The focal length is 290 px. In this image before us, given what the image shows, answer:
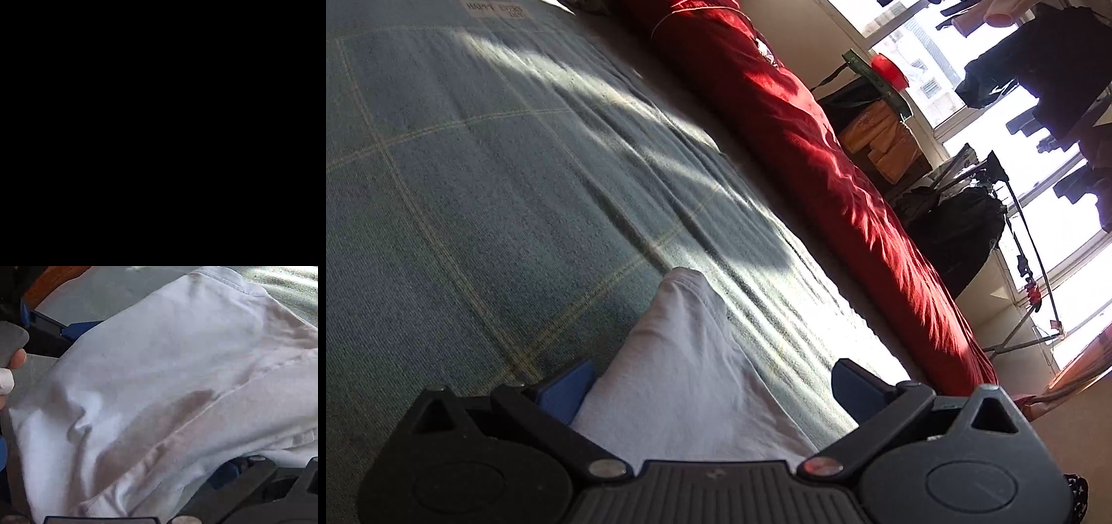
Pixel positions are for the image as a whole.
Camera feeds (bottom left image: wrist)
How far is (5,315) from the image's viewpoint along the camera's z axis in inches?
7.26

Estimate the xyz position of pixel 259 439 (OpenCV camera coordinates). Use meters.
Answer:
(0.046, 0.020, 0.125)

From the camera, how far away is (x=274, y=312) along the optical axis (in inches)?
8.96

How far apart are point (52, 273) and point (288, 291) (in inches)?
29.24

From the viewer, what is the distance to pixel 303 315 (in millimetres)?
237

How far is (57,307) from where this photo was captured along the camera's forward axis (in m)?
0.641

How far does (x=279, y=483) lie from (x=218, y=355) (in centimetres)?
14.3

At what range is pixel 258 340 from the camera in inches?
8.52

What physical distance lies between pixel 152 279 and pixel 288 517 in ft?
1.497

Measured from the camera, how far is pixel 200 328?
247 mm

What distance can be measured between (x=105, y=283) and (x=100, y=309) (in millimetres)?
128

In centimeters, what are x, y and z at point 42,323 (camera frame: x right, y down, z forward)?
(-10.1, -6.3, 23.7)

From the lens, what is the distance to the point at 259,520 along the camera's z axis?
60 mm

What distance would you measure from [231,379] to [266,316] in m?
0.089

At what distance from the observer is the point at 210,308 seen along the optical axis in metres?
0.262

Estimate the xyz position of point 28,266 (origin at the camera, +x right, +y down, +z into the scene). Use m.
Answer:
(-0.083, -0.084, 0.164)

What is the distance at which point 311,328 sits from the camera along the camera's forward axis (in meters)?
0.189

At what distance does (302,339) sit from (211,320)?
9.4cm
